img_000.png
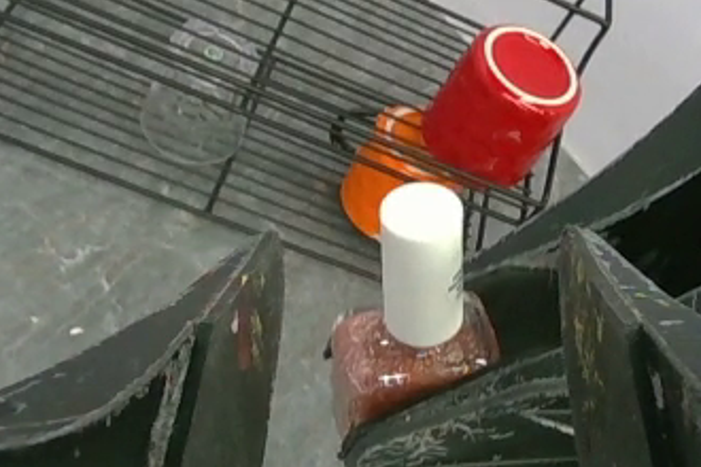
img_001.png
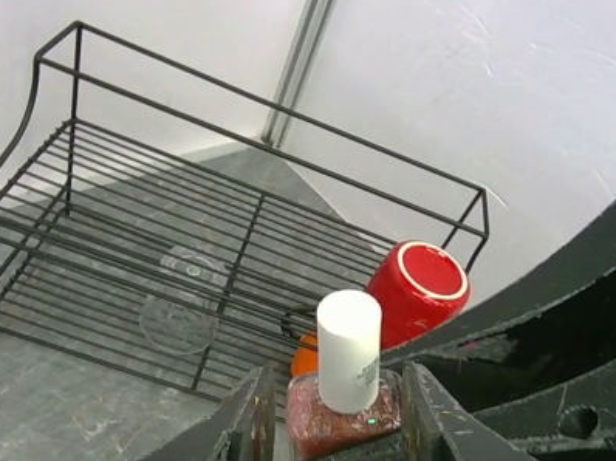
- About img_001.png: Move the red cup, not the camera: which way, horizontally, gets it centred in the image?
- left
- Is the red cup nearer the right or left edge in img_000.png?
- right
